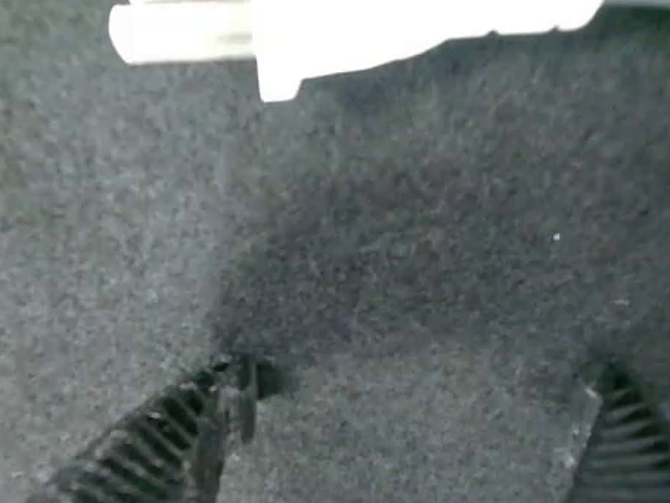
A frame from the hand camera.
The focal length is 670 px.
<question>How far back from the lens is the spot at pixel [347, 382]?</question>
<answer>11.6 cm.</answer>
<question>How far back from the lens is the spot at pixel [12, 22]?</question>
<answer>8.9 cm.</answer>
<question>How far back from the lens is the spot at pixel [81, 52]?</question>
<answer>9.1 cm.</answer>
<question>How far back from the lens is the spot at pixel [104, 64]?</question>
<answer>9.2 cm.</answer>
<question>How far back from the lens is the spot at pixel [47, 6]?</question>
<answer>8.9 cm.</answer>
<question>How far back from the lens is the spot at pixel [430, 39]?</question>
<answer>7.9 cm.</answer>
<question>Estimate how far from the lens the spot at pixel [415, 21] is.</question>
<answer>7.6 cm.</answer>
